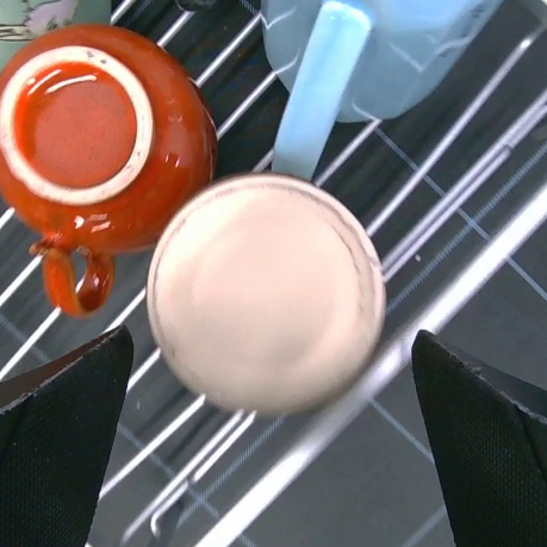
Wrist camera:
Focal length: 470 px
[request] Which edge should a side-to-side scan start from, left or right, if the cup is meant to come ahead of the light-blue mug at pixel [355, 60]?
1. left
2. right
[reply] 1
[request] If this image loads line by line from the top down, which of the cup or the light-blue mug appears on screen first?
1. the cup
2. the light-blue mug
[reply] 2
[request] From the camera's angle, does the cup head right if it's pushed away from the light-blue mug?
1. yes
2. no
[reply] 2
